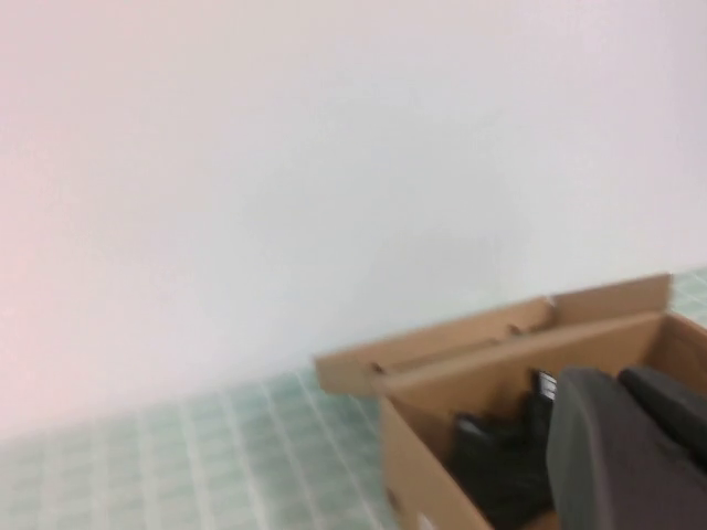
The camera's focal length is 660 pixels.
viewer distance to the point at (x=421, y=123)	0.74 metres.
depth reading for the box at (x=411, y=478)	0.53 metres.
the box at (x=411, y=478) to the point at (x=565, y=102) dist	0.49 metres.
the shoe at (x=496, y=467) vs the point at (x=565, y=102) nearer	The shoe at (x=496, y=467).
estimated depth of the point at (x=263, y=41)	0.65 metres.
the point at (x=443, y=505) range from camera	0.48 metres.
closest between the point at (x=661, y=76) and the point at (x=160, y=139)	The point at (x=160, y=139).
